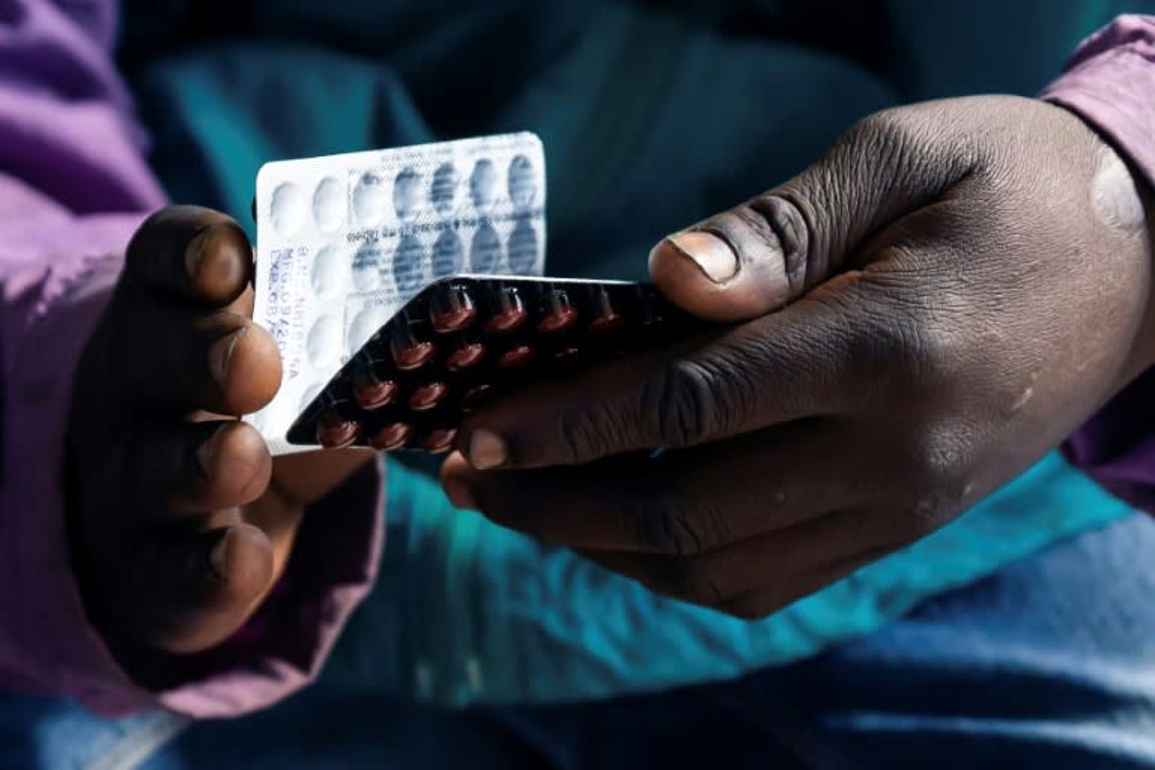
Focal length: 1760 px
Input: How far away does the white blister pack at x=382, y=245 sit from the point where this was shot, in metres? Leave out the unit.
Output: 0.406
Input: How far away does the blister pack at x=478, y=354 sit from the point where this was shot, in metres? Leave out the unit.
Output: 0.392
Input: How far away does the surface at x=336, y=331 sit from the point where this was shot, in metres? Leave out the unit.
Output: 0.405
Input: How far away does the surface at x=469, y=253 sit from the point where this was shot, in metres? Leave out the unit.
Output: 0.418
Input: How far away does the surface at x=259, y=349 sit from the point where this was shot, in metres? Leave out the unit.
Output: 0.382
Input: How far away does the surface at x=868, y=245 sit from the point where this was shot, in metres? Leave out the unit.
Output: 0.410
